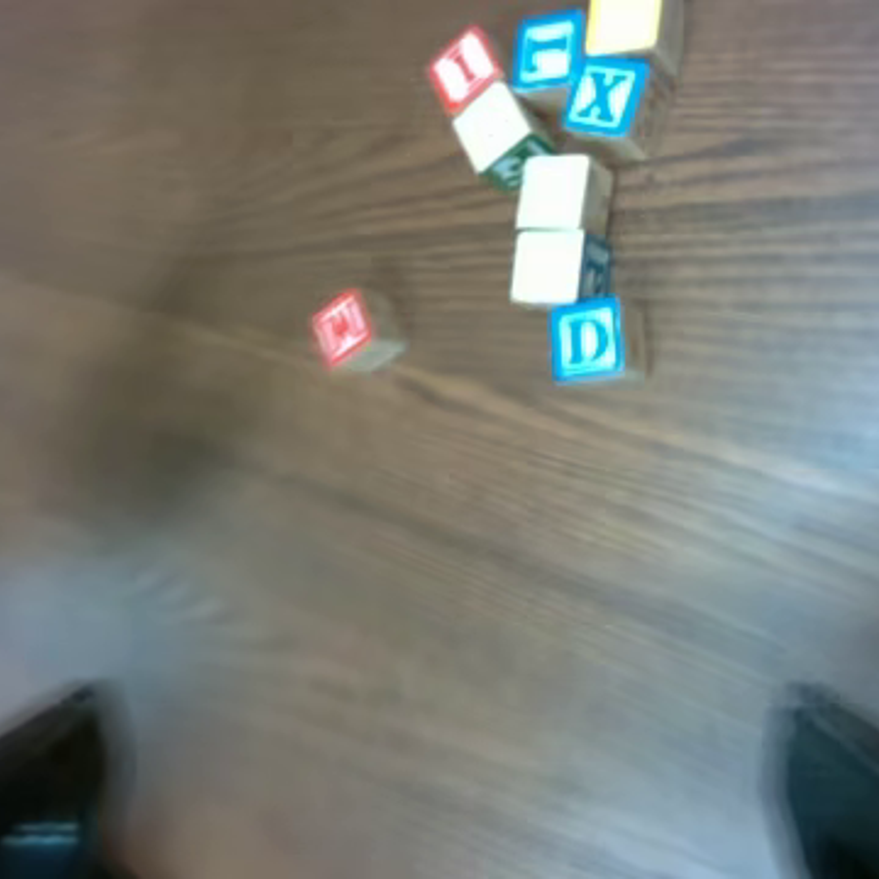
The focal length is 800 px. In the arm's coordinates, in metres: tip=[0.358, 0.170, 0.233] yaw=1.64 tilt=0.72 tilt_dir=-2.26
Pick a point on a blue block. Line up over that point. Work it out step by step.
Blue block: pixel (560, 52)
Where the gripper would land: (789, 551)
Gap right in the picture ~ -0.081 m
Gap up in the picture ~ 0.205 m
Picture right, in the arm's axes = (cos(yaw), sin(yaw)) = (cos(1.64), sin(1.64)) = (-0.069, 0.998)
Picture up, in the arm's axes = (-sin(yaw), cos(yaw)) = (-0.998, -0.069)
Move = gap right * picture right + gap up * picture up = -0.081 * (-0.069, 0.998) + 0.205 * (-0.998, -0.069) = (-0.199, -0.095) m
Goal = tip + move = (0.358, 0.170) + (-0.199, -0.095) = (0.159, 0.075) m
Distance to move = sqrt((-0.199)**2 + (-0.095)**2) = 0.221 m
Lined up before moving (within 0.02 m)? 0.221 >= 0.02, so no
